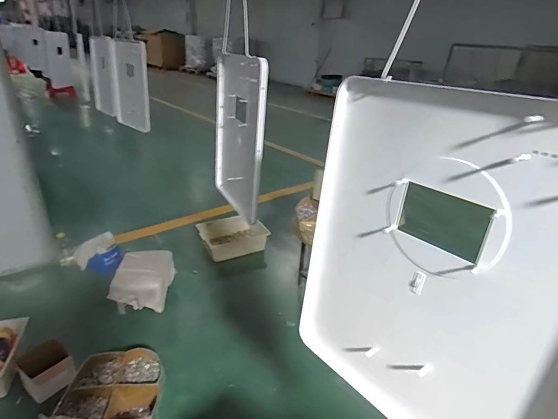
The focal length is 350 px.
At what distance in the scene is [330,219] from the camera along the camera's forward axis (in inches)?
22.70

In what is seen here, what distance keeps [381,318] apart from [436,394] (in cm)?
13.0

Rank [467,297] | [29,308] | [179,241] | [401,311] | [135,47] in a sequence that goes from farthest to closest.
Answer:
[179,241] > [135,47] > [29,308] > [401,311] > [467,297]

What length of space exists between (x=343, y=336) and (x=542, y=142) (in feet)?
1.350

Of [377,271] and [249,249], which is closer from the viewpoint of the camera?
[377,271]

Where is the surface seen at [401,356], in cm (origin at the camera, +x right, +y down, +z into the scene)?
(19.8, 23.9, 57.5)

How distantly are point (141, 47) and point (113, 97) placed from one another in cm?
60.3

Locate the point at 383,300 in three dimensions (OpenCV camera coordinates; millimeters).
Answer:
(174, 151, 589)

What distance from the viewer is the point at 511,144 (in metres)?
0.360

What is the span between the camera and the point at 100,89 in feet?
8.254

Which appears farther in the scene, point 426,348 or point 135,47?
point 135,47

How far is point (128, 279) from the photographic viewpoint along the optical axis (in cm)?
152.2

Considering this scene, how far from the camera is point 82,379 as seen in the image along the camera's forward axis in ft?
3.725

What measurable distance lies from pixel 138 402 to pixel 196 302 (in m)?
0.592

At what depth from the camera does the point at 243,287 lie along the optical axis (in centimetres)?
178.8

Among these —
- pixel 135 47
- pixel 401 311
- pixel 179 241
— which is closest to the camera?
pixel 401 311

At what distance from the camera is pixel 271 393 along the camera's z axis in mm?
1232

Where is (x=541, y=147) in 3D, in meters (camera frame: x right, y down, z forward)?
(0.252, -0.060, 0.340)

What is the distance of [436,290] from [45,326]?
156.3 cm

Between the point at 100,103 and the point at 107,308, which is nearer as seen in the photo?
the point at 107,308

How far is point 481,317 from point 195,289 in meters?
1.473

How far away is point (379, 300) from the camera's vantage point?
1.936ft

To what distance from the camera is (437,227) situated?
1.520 metres
